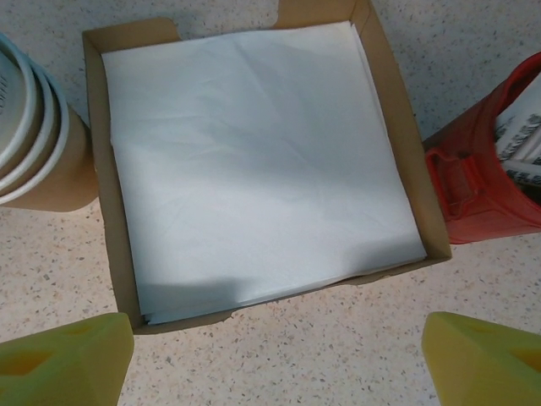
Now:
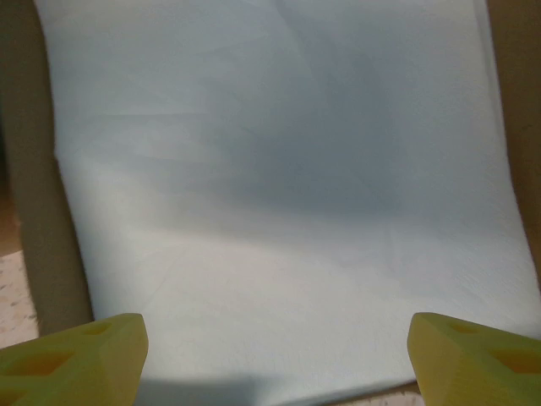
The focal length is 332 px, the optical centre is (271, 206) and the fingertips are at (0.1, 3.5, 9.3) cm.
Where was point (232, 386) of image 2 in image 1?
[220, 286]
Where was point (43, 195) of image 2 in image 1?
[106, 163]
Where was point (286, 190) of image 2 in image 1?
[253, 159]
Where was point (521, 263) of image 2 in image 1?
[399, 197]
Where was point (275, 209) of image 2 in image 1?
[246, 170]
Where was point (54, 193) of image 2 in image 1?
[111, 163]
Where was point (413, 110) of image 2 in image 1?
[327, 112]
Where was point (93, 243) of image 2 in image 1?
[132, 195]
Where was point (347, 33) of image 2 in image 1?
[283, 70]
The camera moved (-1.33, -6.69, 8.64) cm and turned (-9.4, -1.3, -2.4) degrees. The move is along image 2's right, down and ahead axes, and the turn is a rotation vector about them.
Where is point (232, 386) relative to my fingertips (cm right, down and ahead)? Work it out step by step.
Match in image 1: (220, 286)
Lens distortion: small
Without the rotation = (220, 286) rotated by (9.4, 1.3, 2.4) degrees = (227, 228)
Disparity in y = 228 - 386 = -158 px
Pixels from centre = 228 - 206 = 22 px
Depth = (focal length * move down - pixels from centre * move ahead) / disparity = (332 * (-6.69) - 22 * 8.64) / (-158) = (-2221.08 - 190.08) / (-158) = -2411.16 / (-158) = 15.3 cm
Right of the camera = (x - centre x) * depth / focal length = (232 - 271) * 15.3 / 332 = -1.8 cm
Down from the camera = (y - centre y) * depth / focal length = (386 - 206) * 15.3 / 332 = 8.3 cm
From the fingertips = (right, down, depth) - fingertips = (-1.8, 8.3, 15.3) - (0.1, 3.5, 9.3) = (-1.9, 4.8, 6.0) cm
Would closing now pinch that exact spot? no
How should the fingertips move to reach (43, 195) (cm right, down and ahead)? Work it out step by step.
Match in image 1: (106, 163)
Lens distortion: small
Without the rotation = (106, 163) rotated by (9.4, 1.3, 2.4) degrees = (113, 100)
Disparity in y = 100 - 195 = -95 px
Pixels from centre = 100 - 206 = -106 px
Depth = (focal length * move down - pixels from centre * move ahead) / disparity = (332 * (-6.69) - (-106) * 8.64) / (-95) = (-2221.08 - (-915.84)) / (-95) = -1305.24 / (-95) = 13.7 cm
Right of the camera = (x - centre x) * depth / focal length = (43 - 271) * 13.7 / 332 = -9.4 cm
Down from the camera = (y - centre y) * depth / focal length = (195 - 206) * 13.7 / 332 = -0.5 cm
From the fingertips = (right, down, depth) - fingertips = (-9.4, -0.5, 13.7) - (0.1, 3.5, 9.3) = (-9.5, -4.0, 4.4) cm
Would closing now pinch that exact spot? no
